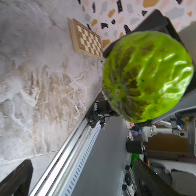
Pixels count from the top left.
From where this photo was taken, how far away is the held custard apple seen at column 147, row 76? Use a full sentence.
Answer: From the lens, the held custard apple seen at column 147, row 76 is about 7.4 cm away.
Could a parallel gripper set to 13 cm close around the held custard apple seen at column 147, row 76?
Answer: Yep.
